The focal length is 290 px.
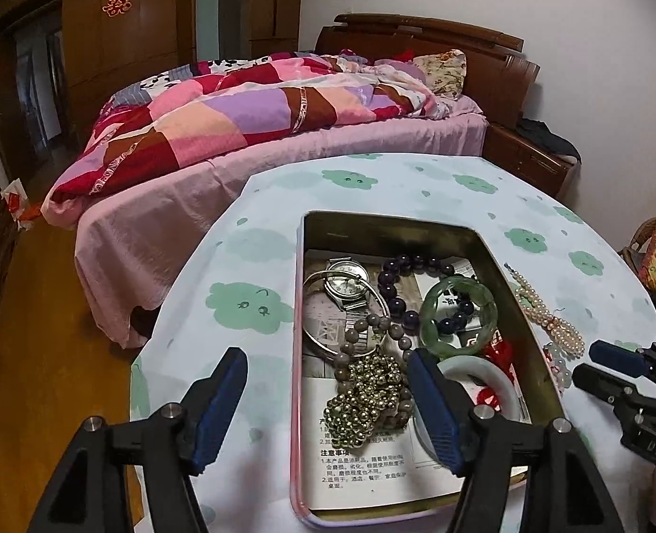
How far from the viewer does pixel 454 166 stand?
406 millimetres

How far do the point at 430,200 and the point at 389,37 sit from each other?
2200 millimetres

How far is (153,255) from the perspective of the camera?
682mm

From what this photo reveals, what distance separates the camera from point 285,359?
0.17m

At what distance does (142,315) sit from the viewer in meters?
0.80

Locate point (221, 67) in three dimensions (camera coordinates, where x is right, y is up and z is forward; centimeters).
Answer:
(-71.6, 136.8, 155.1)

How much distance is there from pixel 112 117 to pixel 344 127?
1033 millimetres

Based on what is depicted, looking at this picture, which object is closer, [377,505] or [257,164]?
[377,505]

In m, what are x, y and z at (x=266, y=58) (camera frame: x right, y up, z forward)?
(-0.450, 1.555, 1.740)

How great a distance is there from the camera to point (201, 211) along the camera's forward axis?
709mm

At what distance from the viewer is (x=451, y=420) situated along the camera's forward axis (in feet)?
0.23

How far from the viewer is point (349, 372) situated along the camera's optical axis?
0.15 meters

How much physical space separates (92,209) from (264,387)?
725 mm

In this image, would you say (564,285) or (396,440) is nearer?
(396,440)

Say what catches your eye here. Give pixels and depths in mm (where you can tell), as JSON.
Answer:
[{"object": "patchwork quilt", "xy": [252, 116], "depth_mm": 753}, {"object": "pearl necklace", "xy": [545, 310]}, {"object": "open pink tin", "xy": [297, 376], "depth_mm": 119}, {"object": "watch", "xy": [346, 282], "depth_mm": 217}, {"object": "wicker basket", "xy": [644, 229]}]

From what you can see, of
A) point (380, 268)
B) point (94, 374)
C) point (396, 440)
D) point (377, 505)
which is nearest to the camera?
point (377, 505)

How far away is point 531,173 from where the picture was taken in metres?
1.24

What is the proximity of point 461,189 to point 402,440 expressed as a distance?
32.9cm
